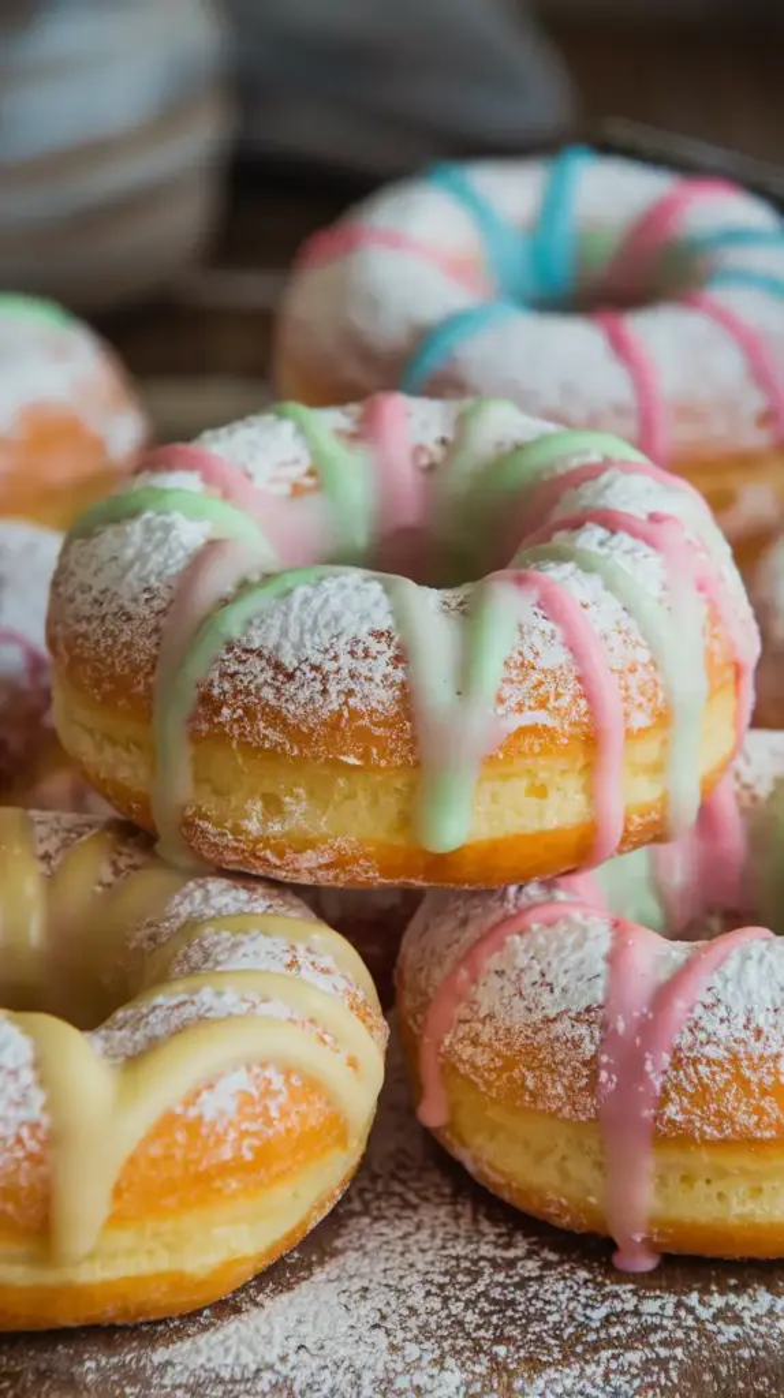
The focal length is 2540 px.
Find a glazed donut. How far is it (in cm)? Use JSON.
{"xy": [396, 662], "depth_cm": 31.7}
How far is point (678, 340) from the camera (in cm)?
44.6
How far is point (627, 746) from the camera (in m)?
0.320
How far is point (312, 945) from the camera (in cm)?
31.9
